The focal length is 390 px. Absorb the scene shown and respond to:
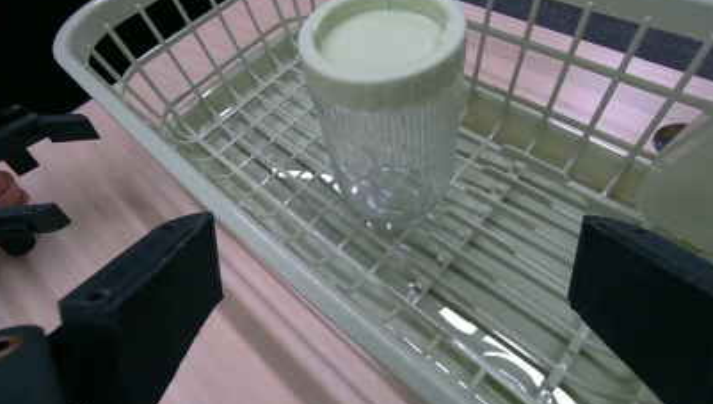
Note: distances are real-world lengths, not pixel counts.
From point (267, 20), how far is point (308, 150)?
25.3cm

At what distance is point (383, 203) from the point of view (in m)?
0.23

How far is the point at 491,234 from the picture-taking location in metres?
0.27

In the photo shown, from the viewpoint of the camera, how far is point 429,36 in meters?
0.18

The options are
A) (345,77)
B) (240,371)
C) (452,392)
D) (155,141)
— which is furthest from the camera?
(240,371)

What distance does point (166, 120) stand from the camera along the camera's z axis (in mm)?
332

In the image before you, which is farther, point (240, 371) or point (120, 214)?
point (120, 214)

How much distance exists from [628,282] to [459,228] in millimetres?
198

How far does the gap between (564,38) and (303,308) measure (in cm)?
37.5

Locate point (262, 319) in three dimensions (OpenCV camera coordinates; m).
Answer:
(-0.071, 0.088, 0.291)

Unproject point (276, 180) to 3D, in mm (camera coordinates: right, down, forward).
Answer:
(-67, -18, 323)

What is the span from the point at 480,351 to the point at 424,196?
0.10 m

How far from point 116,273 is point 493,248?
0.792 ft

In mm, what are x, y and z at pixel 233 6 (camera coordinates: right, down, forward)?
(-167, -267, 524)

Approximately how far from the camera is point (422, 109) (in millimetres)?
172

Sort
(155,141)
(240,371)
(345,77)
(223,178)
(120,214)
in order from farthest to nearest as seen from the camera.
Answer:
1. (120,214)
2. (223,178)
3. (240,371)
4. (155,141)
5. (345,77)

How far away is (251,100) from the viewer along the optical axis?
1.217 ft

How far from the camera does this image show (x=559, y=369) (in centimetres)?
21.6

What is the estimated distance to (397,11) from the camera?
0.652ft

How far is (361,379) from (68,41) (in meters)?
0.30

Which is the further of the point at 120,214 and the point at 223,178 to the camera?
the point at 120,214

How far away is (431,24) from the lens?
0.19 m
